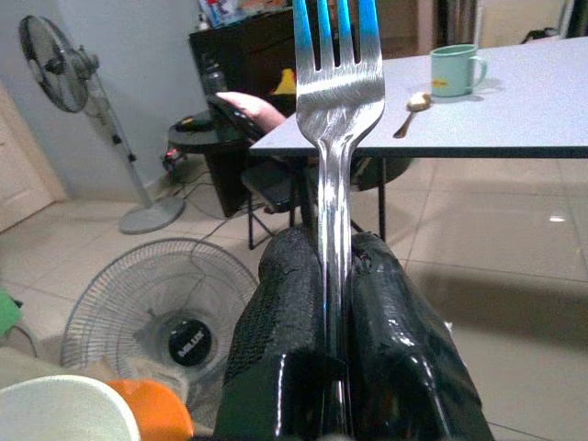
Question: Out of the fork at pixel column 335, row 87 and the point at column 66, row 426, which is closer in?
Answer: The fork at pixel column 335, row 87 is closer.

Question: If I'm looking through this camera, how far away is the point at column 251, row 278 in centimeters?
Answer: The depth is 89.3 centimetres.

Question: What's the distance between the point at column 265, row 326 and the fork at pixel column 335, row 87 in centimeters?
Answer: The distance is about 8.4 centimetres.

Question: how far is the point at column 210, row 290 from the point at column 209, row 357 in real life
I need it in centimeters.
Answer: ~14.2 centimetres

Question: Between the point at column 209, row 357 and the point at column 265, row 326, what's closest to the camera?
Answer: Going with the point at column 265, row 326.

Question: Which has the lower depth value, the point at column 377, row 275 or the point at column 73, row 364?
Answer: The point at column 377, row 275 is nearer the lens.

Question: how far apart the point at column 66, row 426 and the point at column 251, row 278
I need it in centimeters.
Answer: Roughly 67.5 centimetres in a straight line.

